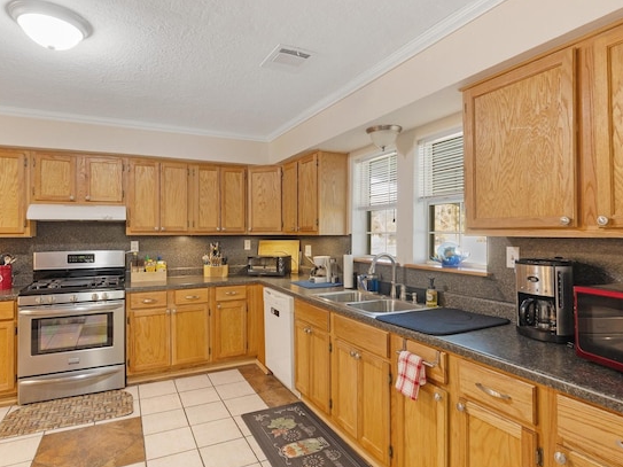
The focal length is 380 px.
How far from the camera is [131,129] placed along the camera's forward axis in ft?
12.2

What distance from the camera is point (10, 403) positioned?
3057mm

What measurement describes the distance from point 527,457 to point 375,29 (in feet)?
6.80

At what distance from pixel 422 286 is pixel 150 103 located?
105 inches

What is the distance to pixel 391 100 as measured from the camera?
2466 mm

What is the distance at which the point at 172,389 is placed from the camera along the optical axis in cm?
342

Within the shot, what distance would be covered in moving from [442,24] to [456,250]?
144cm

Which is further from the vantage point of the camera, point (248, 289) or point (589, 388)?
point (248, 289)

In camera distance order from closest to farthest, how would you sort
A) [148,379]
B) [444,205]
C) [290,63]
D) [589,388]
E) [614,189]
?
[589,388], [614,189], [290,63], [444,205], [148,379]

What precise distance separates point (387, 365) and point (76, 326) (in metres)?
2.68

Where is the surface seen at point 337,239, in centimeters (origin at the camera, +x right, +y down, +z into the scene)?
(26, 6, 395)

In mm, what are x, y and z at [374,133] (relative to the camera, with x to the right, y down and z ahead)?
(451, -723, 2792)

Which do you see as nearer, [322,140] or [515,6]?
[515,6]

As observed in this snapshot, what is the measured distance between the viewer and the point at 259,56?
2.39 metres

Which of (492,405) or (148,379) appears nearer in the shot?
(492,405)

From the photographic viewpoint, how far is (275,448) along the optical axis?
2.51 meters

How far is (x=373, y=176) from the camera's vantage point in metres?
3.64

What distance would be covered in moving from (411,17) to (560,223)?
48.6 inches

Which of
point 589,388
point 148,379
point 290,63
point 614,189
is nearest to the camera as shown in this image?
point 589,388

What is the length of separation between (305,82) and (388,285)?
67.3 inches

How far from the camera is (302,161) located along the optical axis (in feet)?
12.8

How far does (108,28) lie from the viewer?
78.6 inches

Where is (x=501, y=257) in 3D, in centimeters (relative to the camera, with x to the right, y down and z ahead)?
(111, 14, 231)
